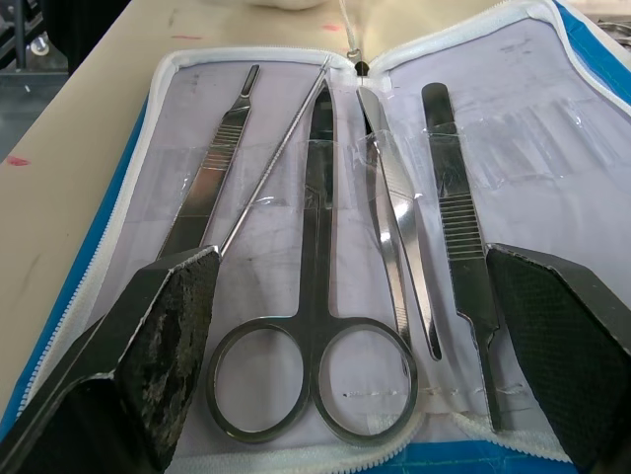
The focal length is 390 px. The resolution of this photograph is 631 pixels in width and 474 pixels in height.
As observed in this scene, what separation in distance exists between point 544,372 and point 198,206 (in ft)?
0.310

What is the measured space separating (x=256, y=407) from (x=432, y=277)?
0.050 metres

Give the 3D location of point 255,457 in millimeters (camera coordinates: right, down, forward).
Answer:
(-11, 42, 72)

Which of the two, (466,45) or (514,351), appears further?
(466,45)

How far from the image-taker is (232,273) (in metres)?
0.100

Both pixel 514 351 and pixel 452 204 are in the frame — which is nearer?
pixel 514 351

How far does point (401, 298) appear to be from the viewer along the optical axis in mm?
92

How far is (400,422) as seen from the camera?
0.076 metres

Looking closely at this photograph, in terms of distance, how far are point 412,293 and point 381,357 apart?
0.059 ft

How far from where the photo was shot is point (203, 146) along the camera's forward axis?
128mm

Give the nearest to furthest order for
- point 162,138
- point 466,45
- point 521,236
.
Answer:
1. point 521,236
2. point 162,138
3. point 466,45

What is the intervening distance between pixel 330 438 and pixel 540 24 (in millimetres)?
166

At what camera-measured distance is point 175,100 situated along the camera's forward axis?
5.74 inches

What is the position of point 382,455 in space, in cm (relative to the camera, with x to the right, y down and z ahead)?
(1.3, 4.1, 7.2)

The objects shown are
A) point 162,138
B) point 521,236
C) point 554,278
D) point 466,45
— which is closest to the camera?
point 554,278

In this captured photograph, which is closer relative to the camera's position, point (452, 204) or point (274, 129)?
point (452, 204)

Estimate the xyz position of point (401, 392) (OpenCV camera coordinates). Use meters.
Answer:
(0.018, 0.032, 0.079)

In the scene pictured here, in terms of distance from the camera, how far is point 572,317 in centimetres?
6.6

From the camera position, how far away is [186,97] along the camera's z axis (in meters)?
0.147

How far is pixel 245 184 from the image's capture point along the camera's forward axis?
118mm

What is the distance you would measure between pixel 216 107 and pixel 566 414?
0.136 metres

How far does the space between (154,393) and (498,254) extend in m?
0.078

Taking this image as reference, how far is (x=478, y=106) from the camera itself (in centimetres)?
13.3
